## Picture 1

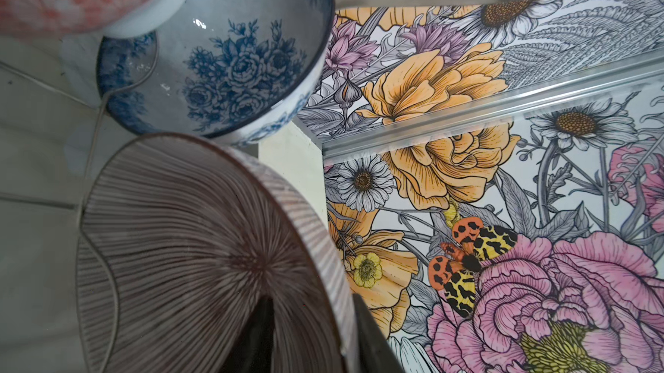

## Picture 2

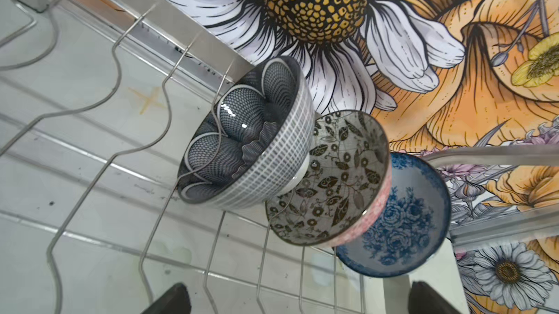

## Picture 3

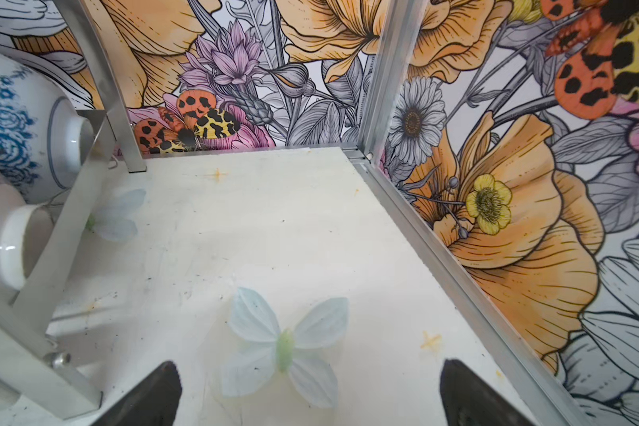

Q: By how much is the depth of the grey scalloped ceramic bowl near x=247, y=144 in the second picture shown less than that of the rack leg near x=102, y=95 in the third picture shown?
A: 6.6 centimetres
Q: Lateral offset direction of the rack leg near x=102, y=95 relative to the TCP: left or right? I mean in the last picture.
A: Left
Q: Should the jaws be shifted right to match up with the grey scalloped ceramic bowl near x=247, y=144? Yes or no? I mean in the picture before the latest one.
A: No
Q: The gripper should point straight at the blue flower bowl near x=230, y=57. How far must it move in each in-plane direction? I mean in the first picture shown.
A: 5.1 centimetres left / 7.3 centimetres up
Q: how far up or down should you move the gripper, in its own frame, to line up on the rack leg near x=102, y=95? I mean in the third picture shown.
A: 7.5 centimetres up
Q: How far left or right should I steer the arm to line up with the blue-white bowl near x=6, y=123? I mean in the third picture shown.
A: 21.1 centimetres left
